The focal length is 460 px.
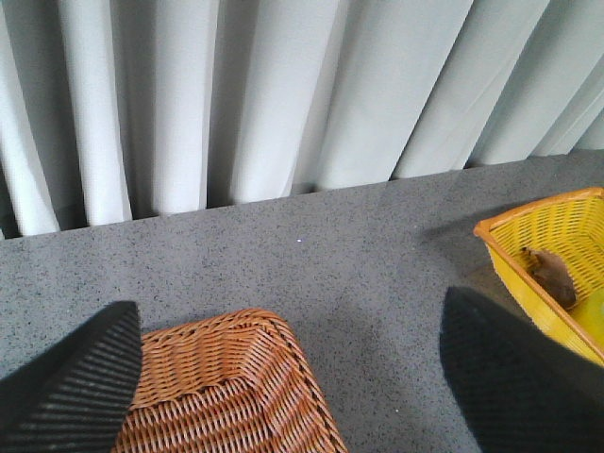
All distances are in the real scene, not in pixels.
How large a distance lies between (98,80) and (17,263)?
21.5cm

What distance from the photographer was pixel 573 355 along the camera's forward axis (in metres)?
0.08

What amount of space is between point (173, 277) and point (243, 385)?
0.16 m

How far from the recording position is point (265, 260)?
1.879ft

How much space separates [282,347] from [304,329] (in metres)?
0.10

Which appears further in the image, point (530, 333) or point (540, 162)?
point (540, 162)

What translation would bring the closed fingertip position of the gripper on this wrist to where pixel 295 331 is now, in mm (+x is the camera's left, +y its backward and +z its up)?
(6, -393, -103)

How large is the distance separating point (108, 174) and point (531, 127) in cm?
66.7

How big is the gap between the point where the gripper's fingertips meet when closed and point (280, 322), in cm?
32.7

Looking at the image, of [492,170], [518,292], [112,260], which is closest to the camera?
[112,260]

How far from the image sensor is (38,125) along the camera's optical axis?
0.46m

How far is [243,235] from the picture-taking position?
592mm

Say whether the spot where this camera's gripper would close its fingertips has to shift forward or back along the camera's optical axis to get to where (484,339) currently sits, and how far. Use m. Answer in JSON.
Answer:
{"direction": "back", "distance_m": 0.022}

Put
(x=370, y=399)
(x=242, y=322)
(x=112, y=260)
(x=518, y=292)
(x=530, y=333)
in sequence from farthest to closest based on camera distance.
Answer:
(x=518, y=292), (x=112, y=260), (x=370, y=399), (x=242, y=322), (x=530, y=333)

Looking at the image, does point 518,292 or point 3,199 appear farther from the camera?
point 518,292

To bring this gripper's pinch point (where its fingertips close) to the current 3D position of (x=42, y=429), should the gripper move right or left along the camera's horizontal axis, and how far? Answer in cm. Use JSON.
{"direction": "left", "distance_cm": 3.9}

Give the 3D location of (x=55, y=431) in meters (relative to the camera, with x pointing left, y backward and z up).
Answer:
(0.040, -0.075, -0.036)

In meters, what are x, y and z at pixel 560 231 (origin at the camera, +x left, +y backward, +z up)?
(-0.390, -0.709, -0.036)

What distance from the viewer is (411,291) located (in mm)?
589

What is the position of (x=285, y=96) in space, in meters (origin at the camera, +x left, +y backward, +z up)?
(0.019, -0.528, 0.126)

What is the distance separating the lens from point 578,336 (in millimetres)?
505

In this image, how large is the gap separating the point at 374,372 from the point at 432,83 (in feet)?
1.20

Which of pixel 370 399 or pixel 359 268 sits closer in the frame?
pixel 370 399

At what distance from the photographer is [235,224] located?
1.976ft

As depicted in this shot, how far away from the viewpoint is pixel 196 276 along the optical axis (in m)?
0.54

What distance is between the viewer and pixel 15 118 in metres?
0.43

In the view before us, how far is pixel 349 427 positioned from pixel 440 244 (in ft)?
0.99
